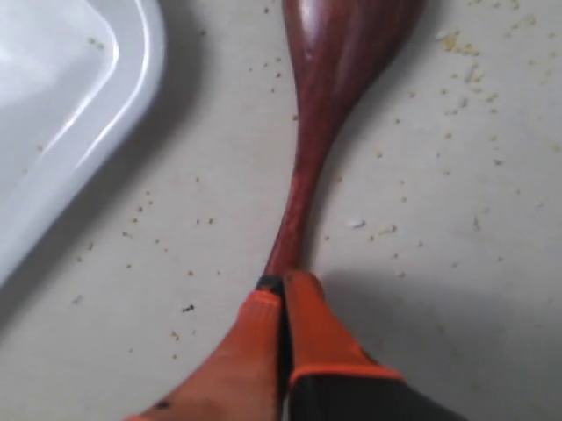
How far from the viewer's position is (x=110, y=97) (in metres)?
0.128

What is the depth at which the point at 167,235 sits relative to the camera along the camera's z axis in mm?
140

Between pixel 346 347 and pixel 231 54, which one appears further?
pixel 231 54

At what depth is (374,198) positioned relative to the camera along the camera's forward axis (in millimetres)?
134

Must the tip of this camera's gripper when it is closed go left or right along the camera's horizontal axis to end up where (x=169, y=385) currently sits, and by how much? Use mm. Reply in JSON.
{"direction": "left", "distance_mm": 39}

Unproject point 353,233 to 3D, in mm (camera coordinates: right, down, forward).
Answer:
(23, 13, 136)

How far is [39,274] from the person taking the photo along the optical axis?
145 millimetres

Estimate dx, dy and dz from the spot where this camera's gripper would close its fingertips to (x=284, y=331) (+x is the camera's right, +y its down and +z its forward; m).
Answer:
(-0.001, -0.002, -0.020)

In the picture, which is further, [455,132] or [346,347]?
[455,132]

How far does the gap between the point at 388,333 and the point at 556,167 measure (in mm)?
71

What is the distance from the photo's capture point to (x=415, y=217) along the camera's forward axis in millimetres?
133

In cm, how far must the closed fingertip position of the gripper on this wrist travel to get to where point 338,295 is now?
2.6

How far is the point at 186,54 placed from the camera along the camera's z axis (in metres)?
0.132

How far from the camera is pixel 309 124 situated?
0.122 metres

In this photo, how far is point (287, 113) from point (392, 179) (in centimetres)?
3.8

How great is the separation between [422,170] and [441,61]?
0.032 meters

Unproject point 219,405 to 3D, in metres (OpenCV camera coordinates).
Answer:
(-0.009, 0.031, 0.063)

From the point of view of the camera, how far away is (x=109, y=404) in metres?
0.150

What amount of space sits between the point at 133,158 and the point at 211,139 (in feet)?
0.084

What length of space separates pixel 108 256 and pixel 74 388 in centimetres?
5.0

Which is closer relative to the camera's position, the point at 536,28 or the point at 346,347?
the point at 346,347

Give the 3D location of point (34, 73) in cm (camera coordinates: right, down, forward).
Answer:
(-7.4, -3.6, 13.2)

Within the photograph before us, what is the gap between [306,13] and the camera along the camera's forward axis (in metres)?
0.117

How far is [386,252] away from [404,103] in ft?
0.150

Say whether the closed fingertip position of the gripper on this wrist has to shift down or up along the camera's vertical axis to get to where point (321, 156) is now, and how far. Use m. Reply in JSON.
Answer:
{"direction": "up", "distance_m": 0.044}
